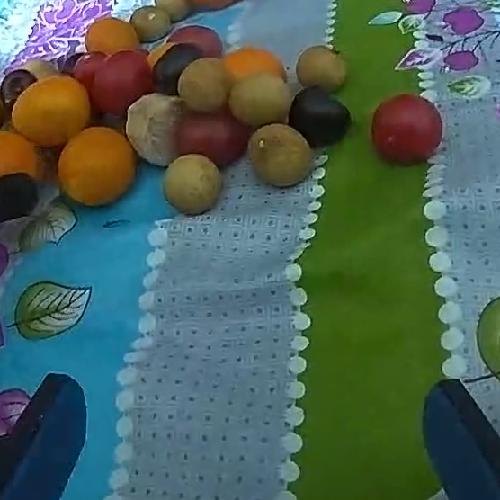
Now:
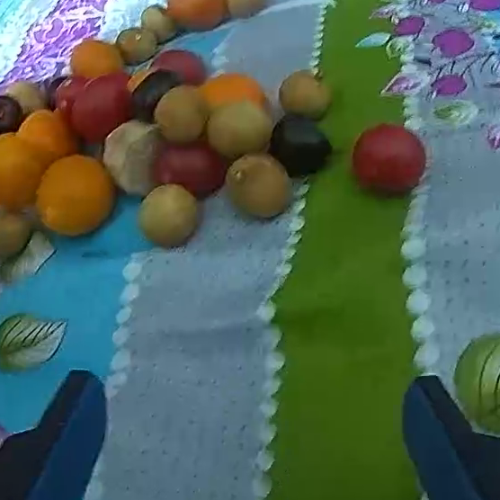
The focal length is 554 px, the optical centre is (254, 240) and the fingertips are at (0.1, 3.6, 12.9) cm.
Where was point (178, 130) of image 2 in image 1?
[201, 100]
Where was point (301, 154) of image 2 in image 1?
[321, 124]
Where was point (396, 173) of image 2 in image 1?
[414, 141]
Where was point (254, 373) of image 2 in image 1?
[281, 334]
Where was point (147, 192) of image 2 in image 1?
[170, 162]
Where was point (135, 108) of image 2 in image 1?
[155, 81]
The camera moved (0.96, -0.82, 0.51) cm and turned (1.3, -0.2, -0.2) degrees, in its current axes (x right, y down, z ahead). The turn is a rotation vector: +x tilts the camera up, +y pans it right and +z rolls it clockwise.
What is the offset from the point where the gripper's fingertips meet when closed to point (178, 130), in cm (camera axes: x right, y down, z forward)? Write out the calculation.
In image 1: (201, 100)
Lens distortion: small
Corrected for the turn = (201, 100) rotated by (-1.3, 0.2, 0.2) degrees = (204, 113)
Parallax in x = 204 - 178 = 26 px
Pixels from centre = 204 - 254 = -50 px
Depth = (focal length · move right - pixels from centre · move ahead) / parallax = (554 · 0.96 - (-50) · 0.51) / 26 = (531.84 - (-25.5)) / 26 = 557.34 / 26 = 21.4 cm
Right of the camera = (x - centre x) · depth / focal length = (178 - 254) · 21.4 / 554 = -2.9 cm
Down from the camera = (y - centre y) · depth / focal length = (130 - 240) · 21.4 / 554 = -4.2 cm
From the fingertips = (right, down, depth) - fingertips = (-2.9, -4.2, 21.4) - (0.1, 3.6, 12.9) = (-3.0, -7.8, 8.5) cm
Is that point where the fingertips would close? no
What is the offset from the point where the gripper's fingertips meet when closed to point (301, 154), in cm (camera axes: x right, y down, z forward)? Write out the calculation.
In image 1: (321, 124)
Lens distortion: small
Corrected for the turn = (321, 124) rotated by (-1.3, 0.2, 0.2) degrees = (323, 137)
Parallax in x = 323 - 301 = 22 px
Pixels from centre = 323 - 254 = 69 px
Depth = (focal length · move right - pixels from centre · move ahead) / parallax = (554 · 0.96 - 69 · 0.51) / 22 = (531.84 - 35.19) / 22 = 496.65 / 22 = 22.6 cm
Right of the camera = (x - centre x) · depth / focal length = (301 - 254) · 22.6 / 554 = 1.9 cm
Down from the camera = (y - centre y) · depth / focal length = (154 - 240) · 22.6 / 554 = -3.5 cm
From the fingertips = (right, down, depth) - fingertips = (1.9, -3.5, 22.6) - (0.1, 3.6, 12.9) = (1.8, -7.1, 9.7) cm
Is that point where the fingertips would close? no
